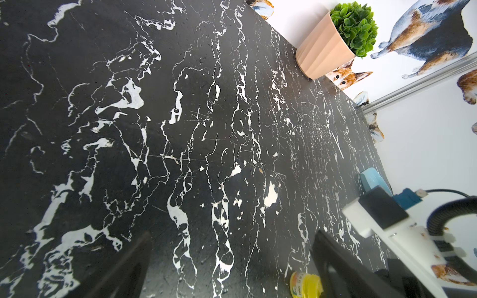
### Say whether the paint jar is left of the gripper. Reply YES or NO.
NO.

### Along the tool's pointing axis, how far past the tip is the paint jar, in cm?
5.6 centimeters.

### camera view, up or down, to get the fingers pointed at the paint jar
Down.

